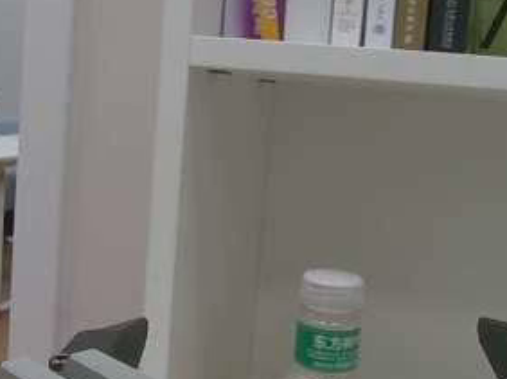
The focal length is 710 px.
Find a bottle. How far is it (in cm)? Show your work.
Pixel: (329, 326)
Edges: (294, 328), (359, 345)
Size in pixels = sqrt((359 - 294)^2 + (345 - 328)^2) = 67 px
True size: about 4.1 cm
Distance from the camera = focal length * true size / size in pixels = 710 * 4.1 / 67 = 43.4 cm
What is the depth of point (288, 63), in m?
0.408
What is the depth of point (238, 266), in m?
0.585
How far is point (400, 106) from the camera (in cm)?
62.8
